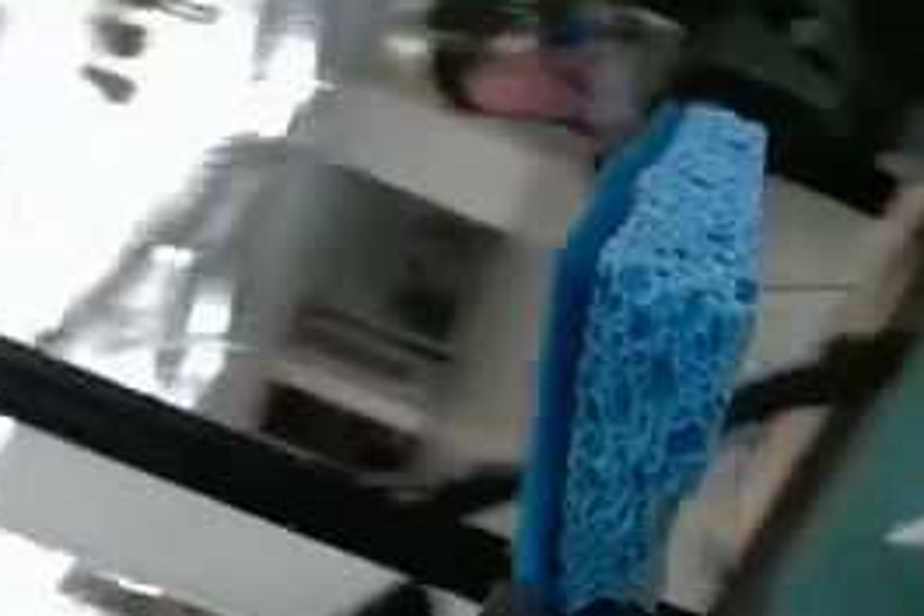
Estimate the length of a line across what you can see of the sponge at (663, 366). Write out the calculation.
Actual span ≈ 1.7 cm
Opposite edges: (543, 343), (735, 381)
Span in pixels = √((735 - 543)² + (381 - 343)²) = 196 px
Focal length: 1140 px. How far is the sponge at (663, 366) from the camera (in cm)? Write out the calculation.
Depth = focal length · actual span / span in pixels = 1140 · 1.7 / 196 = 9.9 cm
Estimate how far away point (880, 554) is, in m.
0.390
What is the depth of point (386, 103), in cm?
447.4
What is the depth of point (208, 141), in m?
4.453
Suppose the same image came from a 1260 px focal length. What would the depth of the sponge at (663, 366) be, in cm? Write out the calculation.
Depth = focal length · actual span / span in pixels = 1260 · 1.7 / 196 = 10.9 cm
